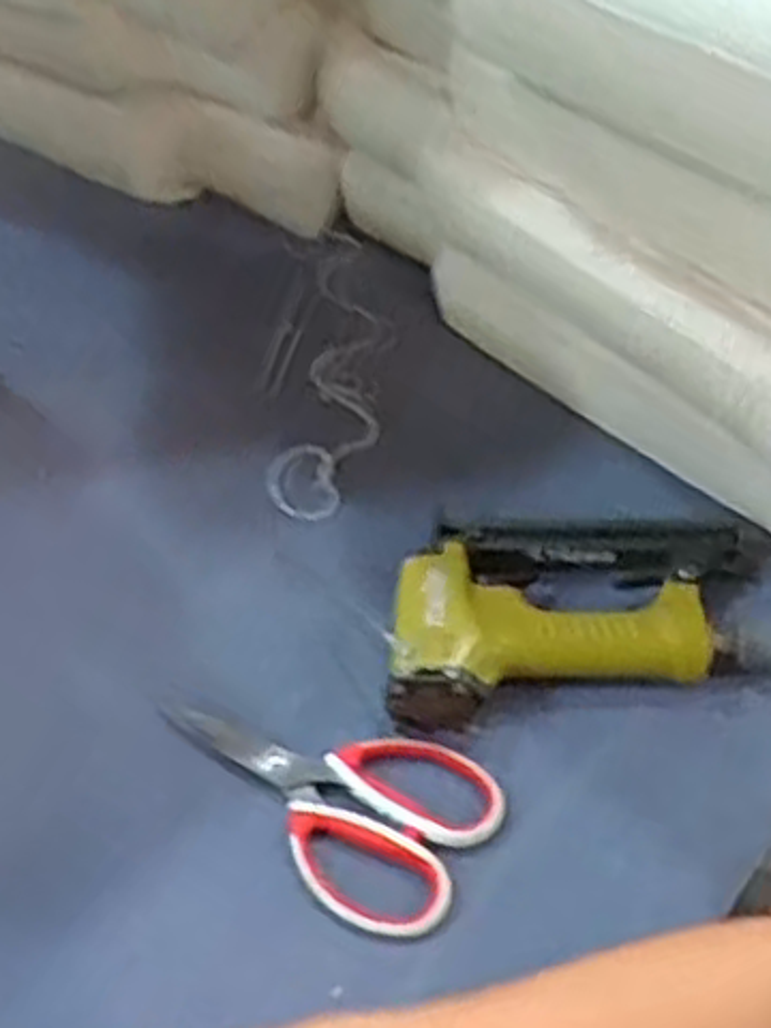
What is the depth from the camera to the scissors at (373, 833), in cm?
63.6
